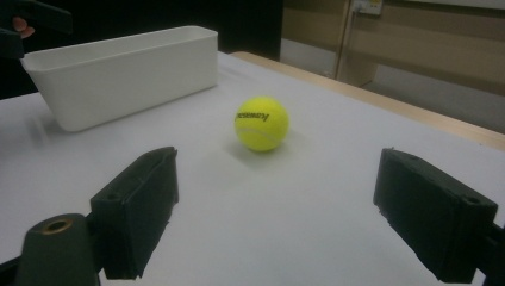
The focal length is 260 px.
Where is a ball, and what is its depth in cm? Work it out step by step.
Location: (262, 123)
Opposite edges: (262, 97), (262, 151)
Size in pixels = 151 - 97 = 54 px
Actual size ≈ 6.5 cm
Depth = focal length · actual size / size in pixels = 260 · 6.5 / 54 = 31.3 cm
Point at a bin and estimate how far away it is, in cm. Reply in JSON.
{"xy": [122, 73], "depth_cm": 36.9}
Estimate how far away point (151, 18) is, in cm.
115.3
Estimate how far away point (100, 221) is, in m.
0.06
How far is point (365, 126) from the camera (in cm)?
38.1
